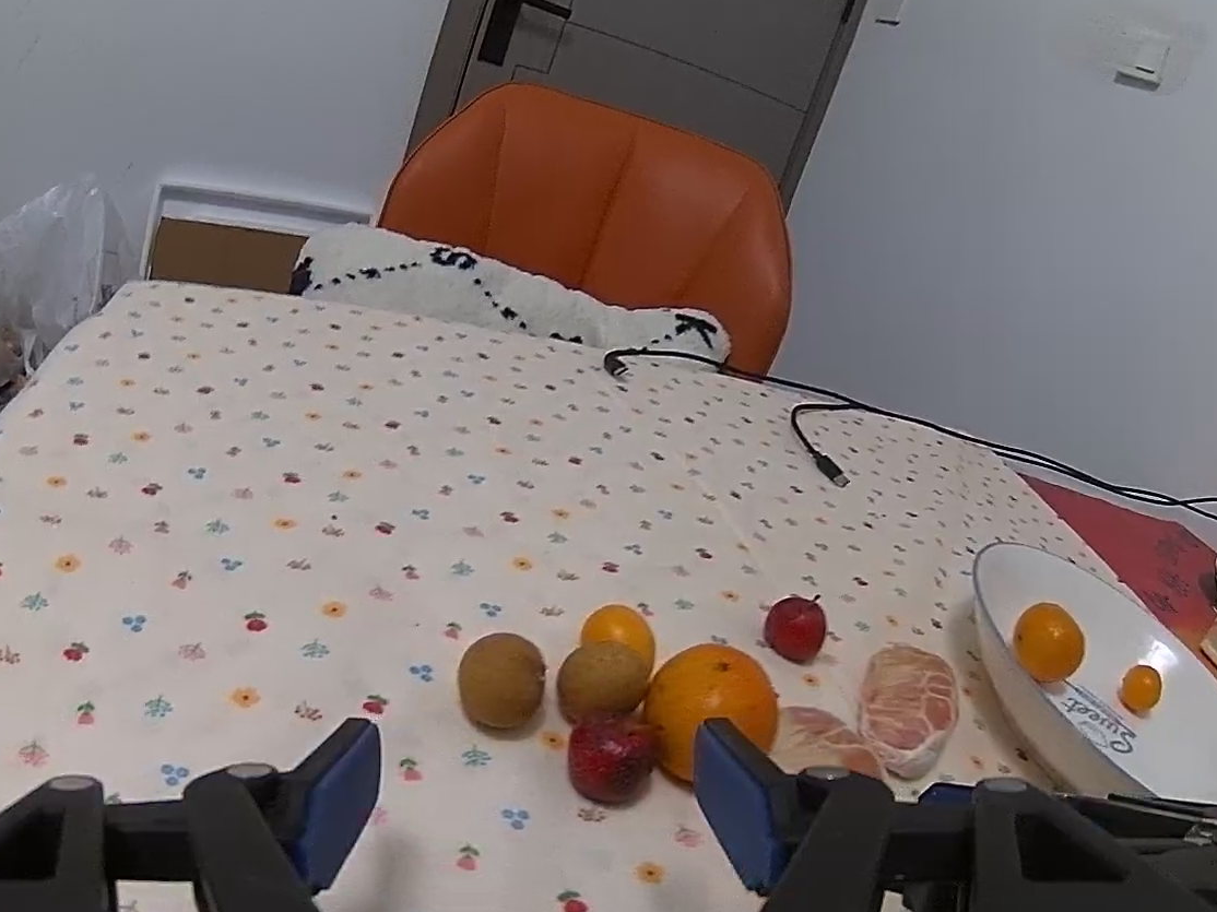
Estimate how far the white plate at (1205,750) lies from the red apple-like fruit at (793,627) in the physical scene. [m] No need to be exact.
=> Approximately 0.27m.
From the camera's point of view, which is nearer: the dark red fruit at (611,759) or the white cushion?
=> The dark red fruit.
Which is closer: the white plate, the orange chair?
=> The white plate.
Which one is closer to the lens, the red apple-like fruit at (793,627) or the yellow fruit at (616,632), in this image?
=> The yellow fruit.
